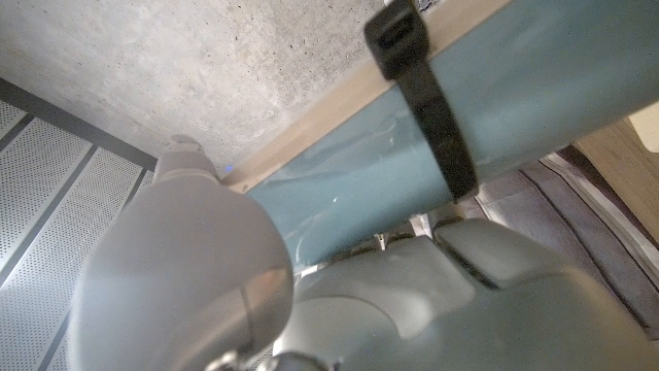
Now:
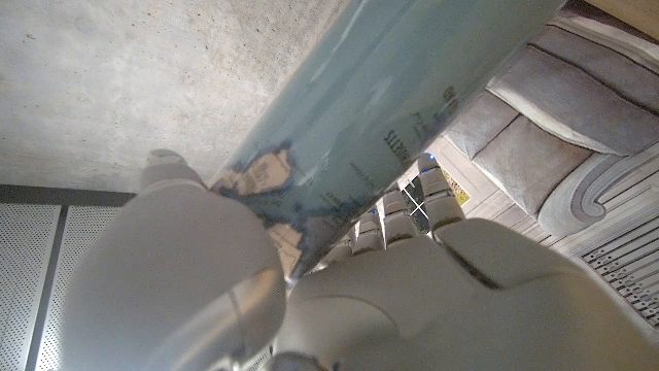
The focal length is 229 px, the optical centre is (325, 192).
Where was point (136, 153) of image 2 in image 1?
[129, 99]
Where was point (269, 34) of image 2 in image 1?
[300, 55]
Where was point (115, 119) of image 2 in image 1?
[121, 59]
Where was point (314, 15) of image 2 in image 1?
[348, 59]
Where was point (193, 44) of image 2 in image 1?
[224, 29]
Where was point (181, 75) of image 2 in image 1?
[202, 51]
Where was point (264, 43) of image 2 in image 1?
[292, 60]
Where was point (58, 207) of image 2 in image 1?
[22, 113]
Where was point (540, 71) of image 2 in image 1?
[534, 213]
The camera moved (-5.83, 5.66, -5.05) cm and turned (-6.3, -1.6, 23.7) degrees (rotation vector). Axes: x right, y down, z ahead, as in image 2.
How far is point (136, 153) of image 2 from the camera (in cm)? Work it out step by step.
In image 1: (129, 99)
Lens distortion: small, but non-square pixels can throw off triangulation
Depth ~ 101.7 cm
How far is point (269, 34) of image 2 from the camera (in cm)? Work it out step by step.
In image 1: (300, 55)
Lens distortion: small, but non-square pixels can throw off triangulation
Depth ~ 84.1 cm
